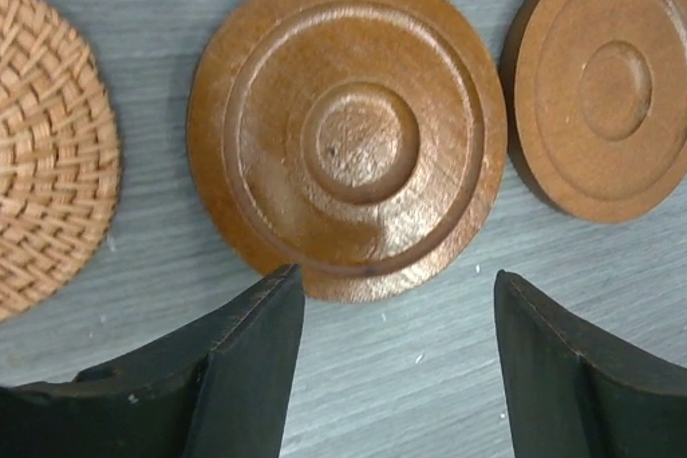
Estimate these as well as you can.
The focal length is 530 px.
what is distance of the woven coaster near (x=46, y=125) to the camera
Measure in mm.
I'd estimate 138 mm.
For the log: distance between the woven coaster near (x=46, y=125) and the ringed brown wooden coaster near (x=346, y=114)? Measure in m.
They're about 0.083 m apart.
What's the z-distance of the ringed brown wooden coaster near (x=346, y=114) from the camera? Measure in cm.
I'd estimate 17.0 cm.
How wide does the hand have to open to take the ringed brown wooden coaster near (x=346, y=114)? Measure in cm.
That'd be about 10.7 cm.
